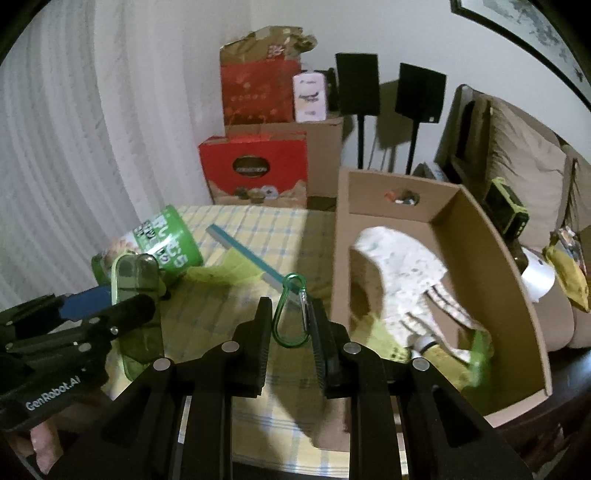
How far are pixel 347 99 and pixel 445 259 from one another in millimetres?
588

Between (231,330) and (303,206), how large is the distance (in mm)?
513

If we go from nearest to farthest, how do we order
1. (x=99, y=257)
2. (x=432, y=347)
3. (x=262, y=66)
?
(x=432, y=347)
(x=99, y=257)
(x=262, y=66)

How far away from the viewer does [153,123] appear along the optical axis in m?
0.388

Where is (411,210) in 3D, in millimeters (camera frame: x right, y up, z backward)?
(213, 60, -357)

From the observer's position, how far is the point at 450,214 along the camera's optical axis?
0.334 meters

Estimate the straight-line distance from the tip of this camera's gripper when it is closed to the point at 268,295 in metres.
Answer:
0.163

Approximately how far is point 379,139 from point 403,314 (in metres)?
0.904

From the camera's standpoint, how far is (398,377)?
60 millimetres

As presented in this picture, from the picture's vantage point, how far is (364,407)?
0.046 metres

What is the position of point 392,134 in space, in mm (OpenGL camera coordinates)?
(451, 485, -853)

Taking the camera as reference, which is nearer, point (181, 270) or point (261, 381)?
point (261, 381)

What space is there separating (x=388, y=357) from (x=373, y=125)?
0.956 metres

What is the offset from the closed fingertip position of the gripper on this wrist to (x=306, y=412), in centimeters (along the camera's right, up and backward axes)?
(1.5, -12.7, -4.8)

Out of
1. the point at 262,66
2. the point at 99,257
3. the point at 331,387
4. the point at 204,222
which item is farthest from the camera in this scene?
the point at 262,66

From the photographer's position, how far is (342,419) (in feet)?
0.351

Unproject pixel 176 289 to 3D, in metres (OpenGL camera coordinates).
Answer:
(-0.163, -0.065, -0.294)

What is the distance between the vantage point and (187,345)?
23.4 cm

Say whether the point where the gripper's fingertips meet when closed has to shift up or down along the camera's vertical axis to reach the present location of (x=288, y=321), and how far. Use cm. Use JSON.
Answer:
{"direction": "down", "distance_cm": 4.4}

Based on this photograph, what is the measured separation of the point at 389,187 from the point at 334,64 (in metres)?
0.736

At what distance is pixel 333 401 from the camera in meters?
0.117

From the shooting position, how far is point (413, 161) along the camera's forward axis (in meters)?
0.899

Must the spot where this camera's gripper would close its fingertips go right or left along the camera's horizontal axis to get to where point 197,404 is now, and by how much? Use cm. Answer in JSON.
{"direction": "left", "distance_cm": 2.5}

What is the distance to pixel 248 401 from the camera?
18.7 cm

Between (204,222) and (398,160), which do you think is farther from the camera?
(398,160)

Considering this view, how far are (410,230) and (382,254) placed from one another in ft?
0.682

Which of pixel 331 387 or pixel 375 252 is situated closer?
pixel 331 387
